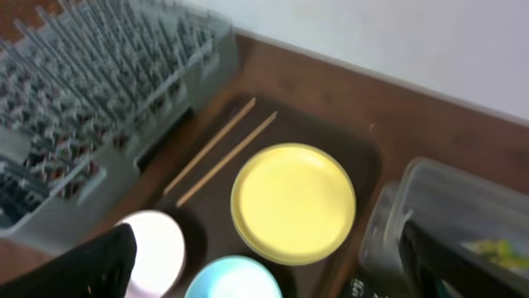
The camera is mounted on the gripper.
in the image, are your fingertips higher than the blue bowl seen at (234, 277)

Yes.

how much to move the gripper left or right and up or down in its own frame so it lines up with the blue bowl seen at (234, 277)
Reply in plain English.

It's 3.8 cm left and 22.9 cm down in the gripper's frame.

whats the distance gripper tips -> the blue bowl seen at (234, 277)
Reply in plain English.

It's 29.2 cm.

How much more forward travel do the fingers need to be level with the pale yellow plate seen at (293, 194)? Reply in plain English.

28.6 cm.

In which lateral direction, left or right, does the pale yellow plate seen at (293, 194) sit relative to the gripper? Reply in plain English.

I'm going with right.

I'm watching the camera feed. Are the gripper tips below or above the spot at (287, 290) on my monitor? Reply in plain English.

In the image, the gripper tips are above the spot at (287, 290).

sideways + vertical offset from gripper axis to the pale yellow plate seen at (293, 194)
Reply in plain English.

Shift 4.7 cm right and 17.3 cm down.

